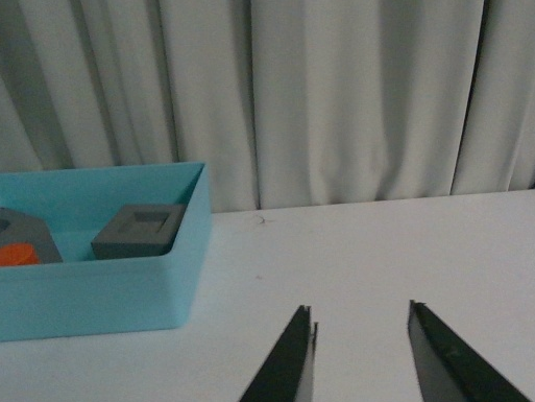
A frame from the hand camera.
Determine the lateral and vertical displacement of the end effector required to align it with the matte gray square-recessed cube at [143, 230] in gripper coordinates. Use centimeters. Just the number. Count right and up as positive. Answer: [-20.6, -18.7]
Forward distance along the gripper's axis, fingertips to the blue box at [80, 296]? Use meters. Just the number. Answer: 0.250
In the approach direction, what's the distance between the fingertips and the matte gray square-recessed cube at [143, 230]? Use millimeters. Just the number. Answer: 343
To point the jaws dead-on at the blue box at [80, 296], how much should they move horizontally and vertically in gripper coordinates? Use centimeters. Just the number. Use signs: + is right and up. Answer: [-24.3, -20.9]
